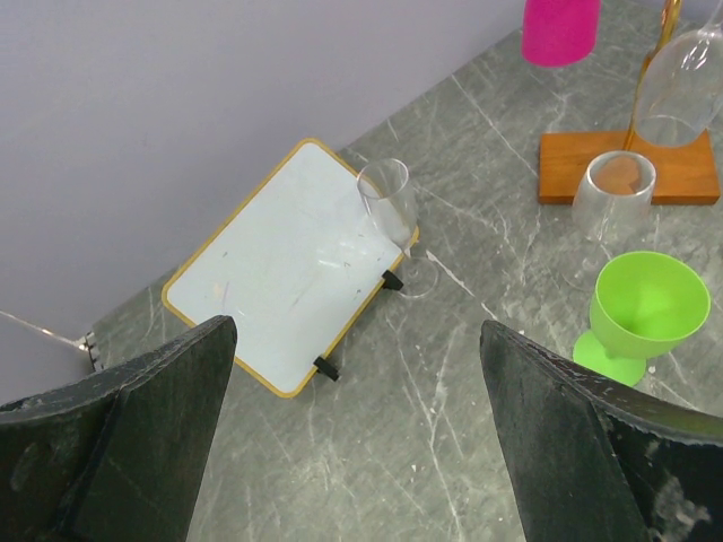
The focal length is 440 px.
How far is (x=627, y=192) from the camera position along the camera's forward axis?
440 mm

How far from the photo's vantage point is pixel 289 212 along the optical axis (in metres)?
0.59

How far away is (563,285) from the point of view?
0.56 metres

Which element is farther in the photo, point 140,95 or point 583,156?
point 583,156

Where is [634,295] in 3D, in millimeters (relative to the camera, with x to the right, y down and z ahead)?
(267, 21, 427)

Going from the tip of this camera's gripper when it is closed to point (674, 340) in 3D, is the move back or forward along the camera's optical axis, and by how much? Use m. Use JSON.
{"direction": "forward", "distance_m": 0.193}

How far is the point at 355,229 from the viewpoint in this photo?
0.61 m

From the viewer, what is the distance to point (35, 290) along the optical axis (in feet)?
2.11

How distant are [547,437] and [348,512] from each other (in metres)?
0.47

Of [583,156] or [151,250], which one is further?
[151,250]

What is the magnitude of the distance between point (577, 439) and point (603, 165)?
42.5 centimetres

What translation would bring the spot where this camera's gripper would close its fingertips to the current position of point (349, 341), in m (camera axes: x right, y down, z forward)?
(-0.016, 0.073, 0.450)

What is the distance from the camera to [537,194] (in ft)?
2.09

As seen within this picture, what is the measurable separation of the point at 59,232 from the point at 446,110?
63.4cm

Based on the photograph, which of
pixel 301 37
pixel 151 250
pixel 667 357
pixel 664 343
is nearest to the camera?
pixel 664 343

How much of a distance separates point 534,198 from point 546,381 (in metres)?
0.59

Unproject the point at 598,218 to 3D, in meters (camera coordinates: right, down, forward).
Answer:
(0.234, -0.055, 0.433)

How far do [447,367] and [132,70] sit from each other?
1.730 feet

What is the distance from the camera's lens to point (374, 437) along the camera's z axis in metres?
0.53

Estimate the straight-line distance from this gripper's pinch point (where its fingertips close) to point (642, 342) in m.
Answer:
0.31

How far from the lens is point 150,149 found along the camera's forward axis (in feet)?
1.98

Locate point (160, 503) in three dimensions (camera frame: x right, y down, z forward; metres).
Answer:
(-0.044, 0.051, 0.097)

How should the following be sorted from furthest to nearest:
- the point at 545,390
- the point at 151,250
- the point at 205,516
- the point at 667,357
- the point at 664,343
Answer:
the point at 151,250 → the point at 205,516 → the point at 667,357 → the point at 664,343 → the point at 545,390

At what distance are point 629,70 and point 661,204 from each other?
275mm

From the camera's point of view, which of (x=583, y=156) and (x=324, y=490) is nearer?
(x=324, y=490)

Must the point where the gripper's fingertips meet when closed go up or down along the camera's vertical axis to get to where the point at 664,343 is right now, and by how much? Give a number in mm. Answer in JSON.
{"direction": "down", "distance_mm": 37}

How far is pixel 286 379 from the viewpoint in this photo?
0.55 metres
